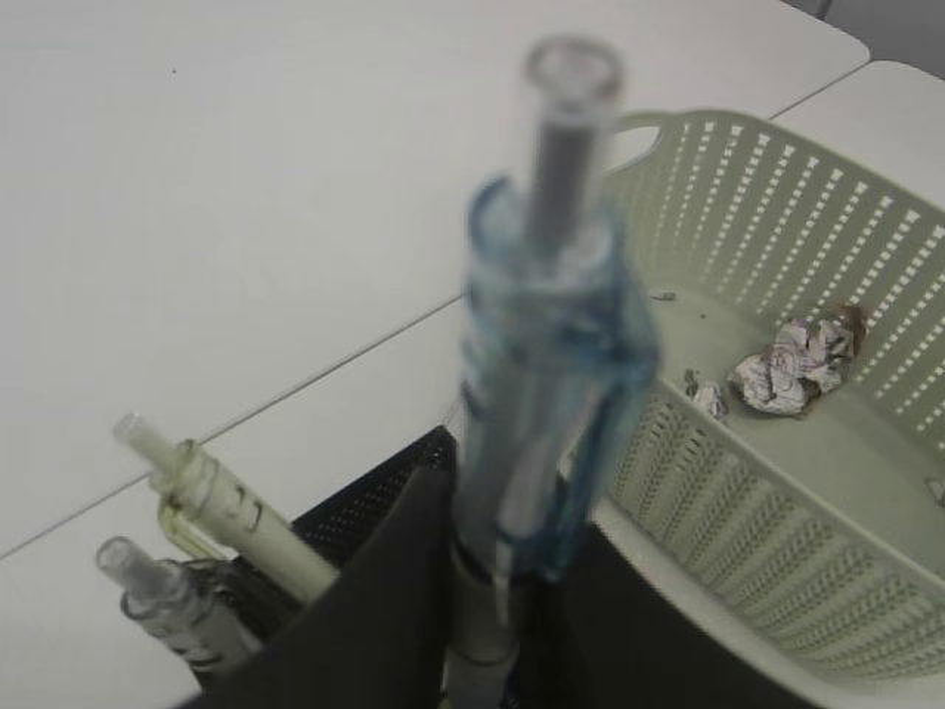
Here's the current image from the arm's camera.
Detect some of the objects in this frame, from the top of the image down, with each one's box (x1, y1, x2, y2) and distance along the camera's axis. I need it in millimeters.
1. beige plastic basket: [610, 111, 945, 678], 193 mm
2. crumpled paper: [729, 304, 865, 417], 321 mm
3. crumpled paper: [684, 369, 728, 421], 277 mm
4. black mesh basket: [217, 427, 456, 643], 162 mm

